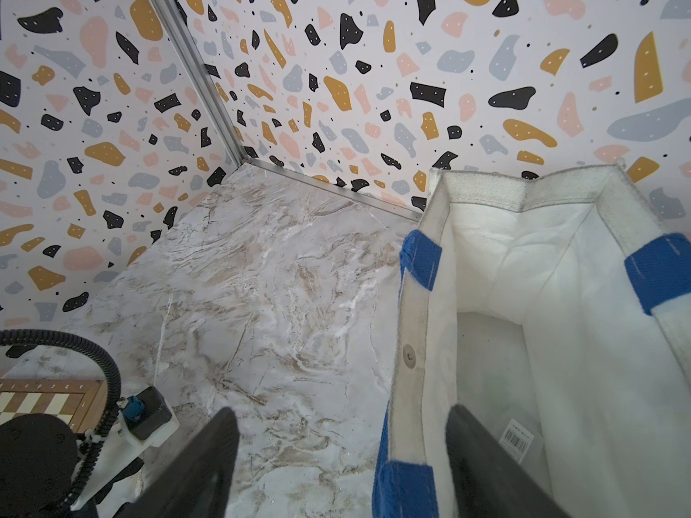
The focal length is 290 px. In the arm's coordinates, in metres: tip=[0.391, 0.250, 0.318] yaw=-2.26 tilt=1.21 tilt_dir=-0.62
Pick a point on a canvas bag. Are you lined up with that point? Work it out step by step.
Canvas bag: pixel (600, 353)
Going straight down, the gripper lands at: (391, 503)
Offset right in the image ≈ 0.181 m
Offset up in the image ≈ 0.078 m
Image right, in the arm's axes = (cos(yaw), sin(yaw)) = (cos(-2.26), sin(-2.26)) = (-0.636, -0.772)
Image up, in the arm's axes = (-sin(yaw), cos(yaw)) = (0.772, -0.636)
Move = offset right × image right + offset up × image up = 0.181 × (-0.636, -0.772) + 0.078 × (0.772, -0.636) = (-0.055, -0.189) m
Target = tip + move = (0.391, 0.250) + (-0.055, -0.189) = (0.336, 0.061) m
Distance to move = √((-0.055)² + (-0.189)²) = 0.197 m
Lined up (within 0.02 m)? 0.197 ≥ 0.02, so no
